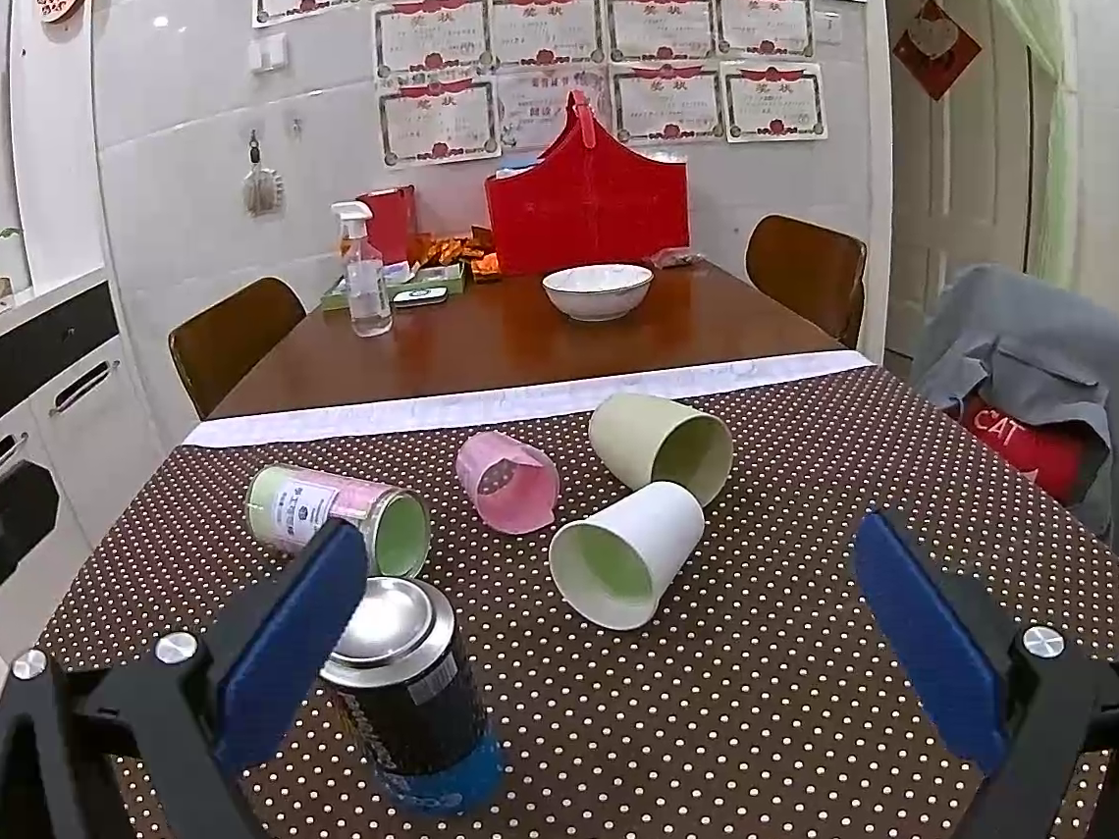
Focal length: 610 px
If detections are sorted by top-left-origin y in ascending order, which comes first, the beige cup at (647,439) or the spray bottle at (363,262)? The spray bottle.
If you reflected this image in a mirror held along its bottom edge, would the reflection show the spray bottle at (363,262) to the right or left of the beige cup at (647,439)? Left.
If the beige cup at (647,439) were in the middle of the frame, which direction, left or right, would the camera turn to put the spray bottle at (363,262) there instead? Left.
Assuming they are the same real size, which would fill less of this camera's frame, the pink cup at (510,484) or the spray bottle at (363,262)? The spray bottle.
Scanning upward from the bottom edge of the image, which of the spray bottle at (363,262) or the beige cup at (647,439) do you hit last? The spray bottle.
